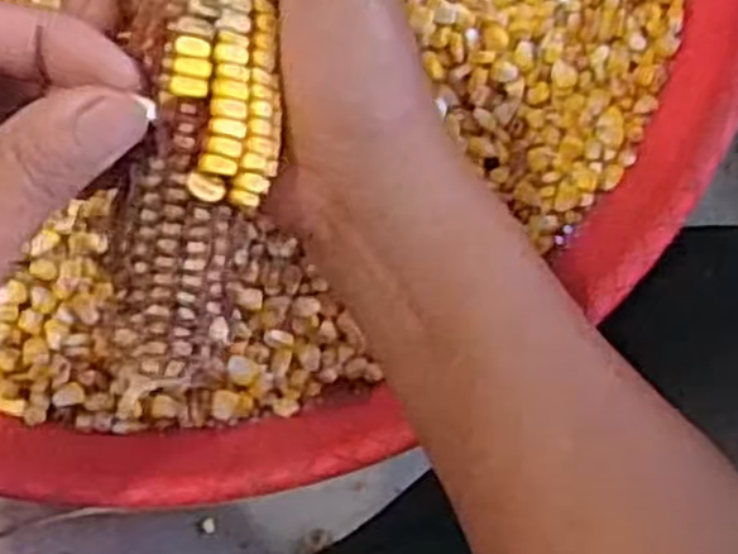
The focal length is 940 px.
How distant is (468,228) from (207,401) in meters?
0.153

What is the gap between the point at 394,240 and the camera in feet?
0.904

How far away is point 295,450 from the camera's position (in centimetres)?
34.7

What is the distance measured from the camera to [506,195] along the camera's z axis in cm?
39.2

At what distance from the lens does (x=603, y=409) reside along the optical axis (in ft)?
0.912

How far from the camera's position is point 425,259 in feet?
0.903

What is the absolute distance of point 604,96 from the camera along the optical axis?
0.384m

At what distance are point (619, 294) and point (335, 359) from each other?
116mm

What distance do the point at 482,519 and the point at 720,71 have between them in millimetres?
193

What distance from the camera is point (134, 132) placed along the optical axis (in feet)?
0.814

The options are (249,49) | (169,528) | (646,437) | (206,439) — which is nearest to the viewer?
(249,49)

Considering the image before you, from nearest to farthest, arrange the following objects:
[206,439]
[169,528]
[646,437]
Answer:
[646,437] < [206,439] < [169,528]

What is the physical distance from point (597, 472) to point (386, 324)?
0.257 feet

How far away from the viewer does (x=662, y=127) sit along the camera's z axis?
377mm

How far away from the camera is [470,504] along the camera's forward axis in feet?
0.966

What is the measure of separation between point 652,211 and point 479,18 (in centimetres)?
10.6

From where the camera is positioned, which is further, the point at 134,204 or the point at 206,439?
the point at 206,439

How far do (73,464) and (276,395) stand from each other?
0.080m

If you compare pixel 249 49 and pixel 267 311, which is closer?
pixel 249 49

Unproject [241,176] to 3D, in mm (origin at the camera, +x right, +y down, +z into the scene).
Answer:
(-34, -27, 258)

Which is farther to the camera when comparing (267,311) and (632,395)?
(267,311)

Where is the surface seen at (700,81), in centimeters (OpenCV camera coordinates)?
(12.9, -7.6, 36.3)

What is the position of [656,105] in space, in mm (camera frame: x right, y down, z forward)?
(118, -70, 383)
